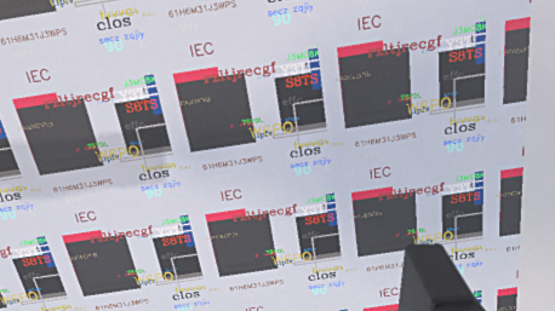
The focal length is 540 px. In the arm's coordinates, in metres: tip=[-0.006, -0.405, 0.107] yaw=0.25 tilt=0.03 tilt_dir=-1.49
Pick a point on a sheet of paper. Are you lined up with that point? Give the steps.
Sheet of paper: at (215, 98)
Where the gripper would land: (217, 132)
Offset right in the picture ~ -0.001 m
Offset up in the picture ~ 0.013 m
Picture right, in the arm's axes = (cos(yaw), sin(yaw)) = (cos(0.25), sin(0.25)) = (0.969, 0.247)
Picture up, in the arm's axes = (-sin(yaw), cos(yaw)) = (-0.247, 0.969)
Move = offset right * picture right + offset up * picture up = -0.001 * (0.969, 0.247) + 0.013 * (-0.247, 0.969) = (-0.004, 0.012) m
New position = tip + move = (-0.006, -0.405) + (-0.004, 0.012) = (-0.010, -0.393) m
Length of the move = sqrt((-0.004)**2 + 0.012**2) = 0.013 m
Lined up (within 0.02 m)? 0.013 < 0.02, so yes
